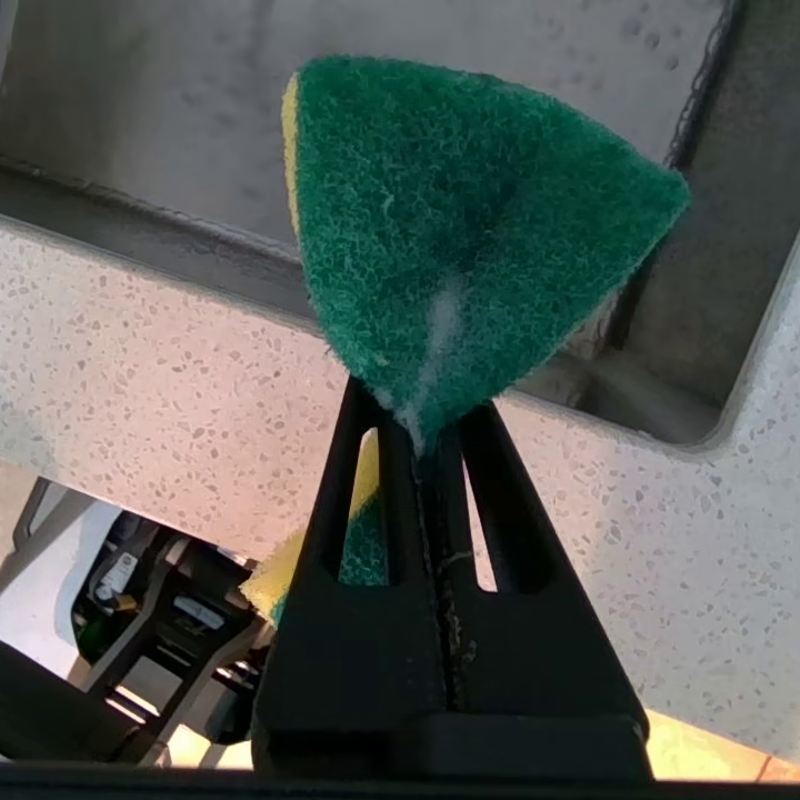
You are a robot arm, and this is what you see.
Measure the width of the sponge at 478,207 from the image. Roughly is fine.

4 centimeters

